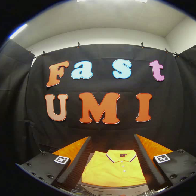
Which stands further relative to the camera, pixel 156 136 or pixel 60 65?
pixel 60 65

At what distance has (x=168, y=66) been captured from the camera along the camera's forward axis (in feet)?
2.676

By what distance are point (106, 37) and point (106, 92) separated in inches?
41.90

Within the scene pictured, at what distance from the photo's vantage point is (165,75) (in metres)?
0.804

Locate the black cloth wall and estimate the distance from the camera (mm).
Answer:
[105, 128], 793 mm

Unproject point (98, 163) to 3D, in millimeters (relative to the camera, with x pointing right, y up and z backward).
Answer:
(-21, -438, -372)

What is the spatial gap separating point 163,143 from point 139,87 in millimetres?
842

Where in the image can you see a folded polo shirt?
[115, 168]

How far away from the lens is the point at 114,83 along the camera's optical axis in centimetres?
84.6

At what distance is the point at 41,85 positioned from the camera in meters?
0.916

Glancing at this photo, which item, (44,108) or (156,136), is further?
(44,108)

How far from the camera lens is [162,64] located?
0.833 m

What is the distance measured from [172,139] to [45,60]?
2103 mm

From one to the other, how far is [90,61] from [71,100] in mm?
525

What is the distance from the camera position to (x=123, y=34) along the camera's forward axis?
3.476ft

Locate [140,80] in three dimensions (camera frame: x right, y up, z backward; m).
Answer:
(0.437, 0.215, -0.822)

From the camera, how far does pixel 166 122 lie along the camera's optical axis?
0.718 meters

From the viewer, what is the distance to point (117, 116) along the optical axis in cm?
79.4
